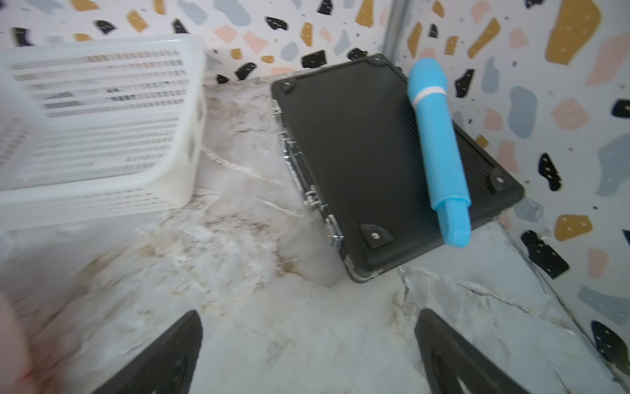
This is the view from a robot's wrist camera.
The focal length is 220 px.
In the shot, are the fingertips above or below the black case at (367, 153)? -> Below.
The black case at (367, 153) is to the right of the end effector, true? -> Yes.
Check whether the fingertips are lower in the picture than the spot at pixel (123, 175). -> Yes.
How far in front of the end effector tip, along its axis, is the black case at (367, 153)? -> Around 0.193 m.
